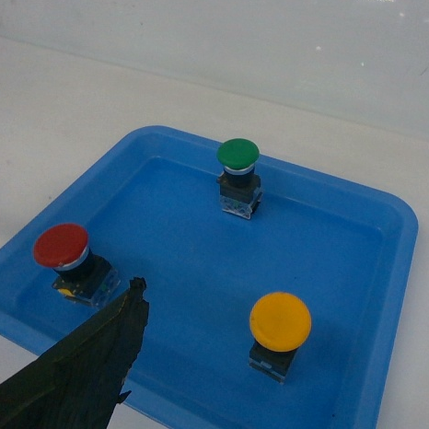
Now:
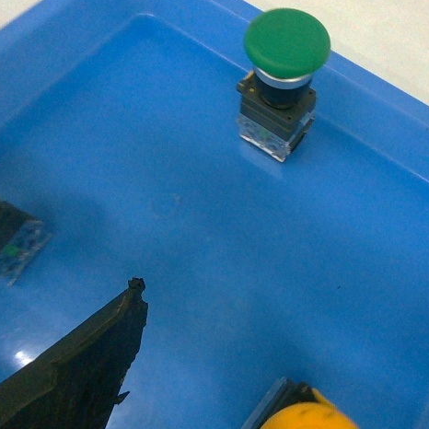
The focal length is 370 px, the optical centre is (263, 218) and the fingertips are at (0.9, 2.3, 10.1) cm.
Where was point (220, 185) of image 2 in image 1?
[216, 238]
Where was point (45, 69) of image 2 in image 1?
[104, 194]
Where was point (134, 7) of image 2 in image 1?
[149, 154]
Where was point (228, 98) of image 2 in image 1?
[212, 191]
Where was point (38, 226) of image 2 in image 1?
[115, 273]
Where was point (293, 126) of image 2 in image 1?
[250, 195]
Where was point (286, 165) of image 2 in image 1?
[252, 220]
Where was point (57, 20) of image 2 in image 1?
[108, 168]
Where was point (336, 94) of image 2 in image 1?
[275, 178]
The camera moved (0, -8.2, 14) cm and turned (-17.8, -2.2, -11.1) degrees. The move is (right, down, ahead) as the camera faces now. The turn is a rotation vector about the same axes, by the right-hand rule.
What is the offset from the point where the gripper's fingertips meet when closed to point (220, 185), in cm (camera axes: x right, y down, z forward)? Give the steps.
Match in image 1: (216, 238)
Lens distortion: small
With the camera's turn undone = (216, 238) rotated by (17.8, 2.2, 11.1) degrees = (237, 113)
Disparity in y = 113 − 185 = -72 px
Pixels from centre = 113 − 218 = -105 px
Depth = (focal length × move down − pixels from centre × move ahead) ÷ disparity = (370 × (-8.2) − (-105) × 14) ÷ (-72) = (-3034 − (-1470)) ÷ (-72) = -1564 ÷ (-72) = 21.7 cm
Right of the camera = (x − centre x) × depth ÷ focal length = (220 − 263) × 21.7 ÷ 370 = -2.5 cm
Down from the camera = (y − centre y) × depth ÷ focal length = (185 − 218) × 21.7 ÷ 370 = -1.9 cm
From the fingertips = (right, down, depth) − fingertips = (-2.5, -1.9, 21.7) − (0.9, 2.3, 10.1) = (-3.4, -4.2, 11.6) cm
Would the fingertips close on that exact spot? no
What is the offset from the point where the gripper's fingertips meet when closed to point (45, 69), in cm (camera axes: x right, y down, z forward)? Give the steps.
Match in image 1: (104, 194)
Lens distortion: small
With the camera's turn undone = (104, 194) rotated by (17.8, 2.2, 11.1) degrees = (128, 42)
Disparity in x = 128 − 45 = 83 px
Pixels from centre = 128 − 263 = -135 px
Depth = (focal length × move right − pixels from centre × move ahead) ÷ disparity = (370 × 0 − (-135) × 14) ÷ 83 = (0 − (-1890)) ÷ 83 = 1890 ÷ 83 = 22.8 cm
Right of the camera ≈ -13.6 cm
Down from the camera ≈ -9.3 cm
From the fingertips = (right, down, depth) − fingertips = (-13.6, -9.3, 22.8) − (0.9, 2.3, 10.1) = (-14.5, -11.6, 12.7) cm
Would the fingertips close on that exact spot? no
